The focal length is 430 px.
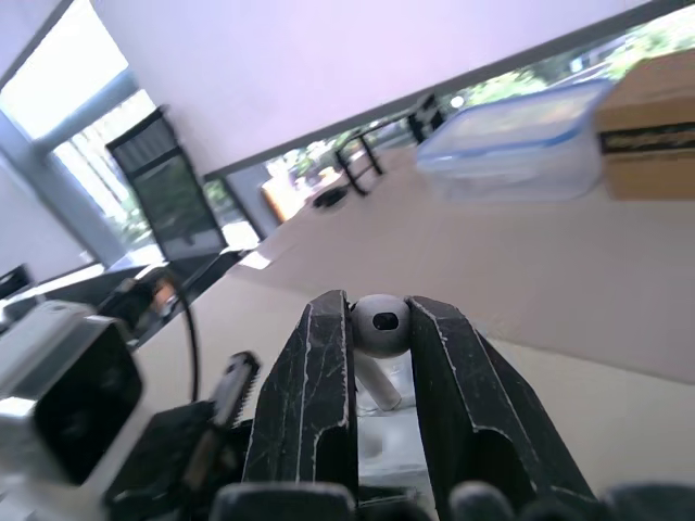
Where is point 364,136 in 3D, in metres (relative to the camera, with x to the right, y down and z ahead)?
(0.023, -0.201, 0.678)

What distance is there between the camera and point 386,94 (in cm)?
84.4

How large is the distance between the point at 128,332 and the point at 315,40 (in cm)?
84.0

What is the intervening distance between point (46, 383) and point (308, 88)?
900 mm

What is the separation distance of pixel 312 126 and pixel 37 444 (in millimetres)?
934

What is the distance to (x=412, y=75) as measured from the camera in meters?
0.80

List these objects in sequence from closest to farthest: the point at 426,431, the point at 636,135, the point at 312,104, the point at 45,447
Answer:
the point at 426,431 → the point at 45,447 → the point at 636,135 → the point at 312,104

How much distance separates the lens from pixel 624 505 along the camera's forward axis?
4.7cm

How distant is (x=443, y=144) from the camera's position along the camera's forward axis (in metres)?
0.49

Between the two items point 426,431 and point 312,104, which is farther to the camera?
point 312,104

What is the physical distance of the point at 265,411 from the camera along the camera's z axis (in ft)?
0.20

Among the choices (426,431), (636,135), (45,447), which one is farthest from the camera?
(636,135)

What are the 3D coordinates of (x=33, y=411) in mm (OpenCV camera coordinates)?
(-87, 41, 115)

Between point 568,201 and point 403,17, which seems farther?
point 403,17

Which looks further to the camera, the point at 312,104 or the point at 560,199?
the point at 312,104

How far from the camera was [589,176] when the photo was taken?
14.77 inches

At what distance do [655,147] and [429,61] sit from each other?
54.0cm

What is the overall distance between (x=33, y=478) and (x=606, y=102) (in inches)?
16.20

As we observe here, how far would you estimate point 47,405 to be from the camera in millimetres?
119

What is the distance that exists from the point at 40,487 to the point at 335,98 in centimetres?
87.8

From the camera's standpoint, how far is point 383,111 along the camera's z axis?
86.4cm

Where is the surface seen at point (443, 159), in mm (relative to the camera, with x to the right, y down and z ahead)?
(100, -111, 456)

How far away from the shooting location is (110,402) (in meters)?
0.14
